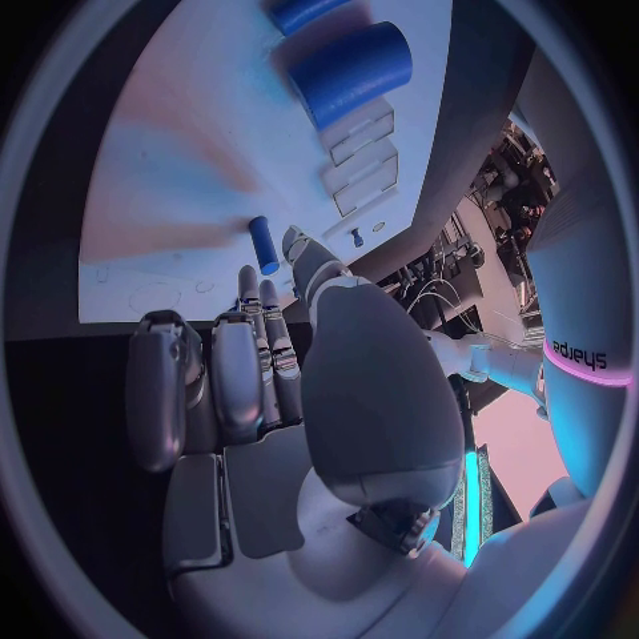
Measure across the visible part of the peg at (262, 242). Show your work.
Actual size ≈ 4.3 cm
Endpoints: (255, 217), (271, 273)
Apparent size = √((271 − 255)² + (273 − 217)²) = 58 px
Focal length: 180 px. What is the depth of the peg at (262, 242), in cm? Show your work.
Distance from the camera = focal length × actual size / apparent size = 180 × 4.3 / 58 = 13.3 cm
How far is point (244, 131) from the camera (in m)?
0.080
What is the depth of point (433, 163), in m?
0.171
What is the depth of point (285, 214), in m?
0.165
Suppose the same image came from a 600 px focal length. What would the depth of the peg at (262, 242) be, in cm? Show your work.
Distance from the camera = focal length × actual size / apparent size = 600 × 4.3 / 58 = 44.5 cm
